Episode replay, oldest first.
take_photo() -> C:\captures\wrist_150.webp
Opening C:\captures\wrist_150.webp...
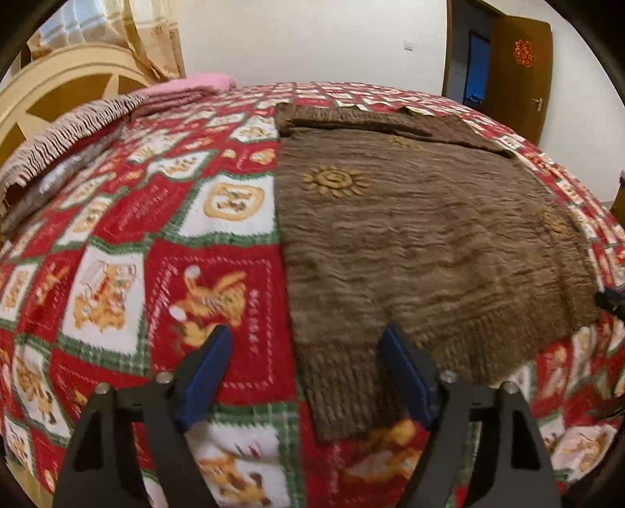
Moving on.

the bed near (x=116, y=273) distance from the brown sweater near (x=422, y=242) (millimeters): 209
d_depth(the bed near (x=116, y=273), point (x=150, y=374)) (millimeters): 31
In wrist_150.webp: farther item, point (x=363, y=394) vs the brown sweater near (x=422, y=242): brown sweater near (x=422, y=242)
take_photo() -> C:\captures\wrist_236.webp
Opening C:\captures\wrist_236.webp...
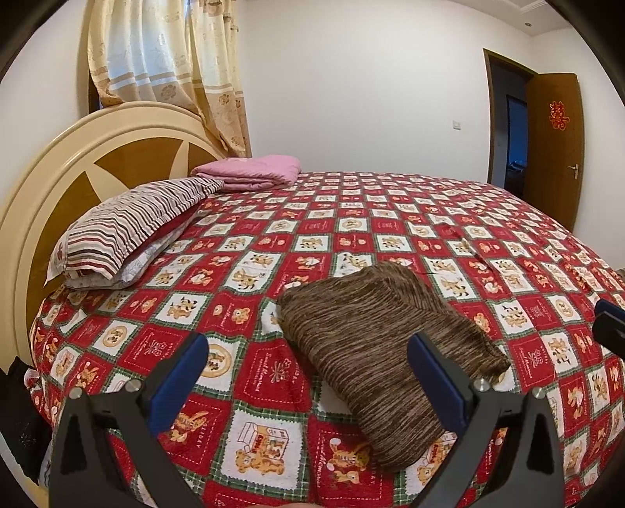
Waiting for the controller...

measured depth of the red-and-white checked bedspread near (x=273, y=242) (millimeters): 552
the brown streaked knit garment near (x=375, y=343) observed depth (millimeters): 235
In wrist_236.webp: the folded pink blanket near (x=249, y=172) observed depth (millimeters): 1046
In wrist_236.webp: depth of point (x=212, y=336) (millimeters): 296
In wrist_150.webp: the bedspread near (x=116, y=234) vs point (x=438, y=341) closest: point (x=438, y=341)
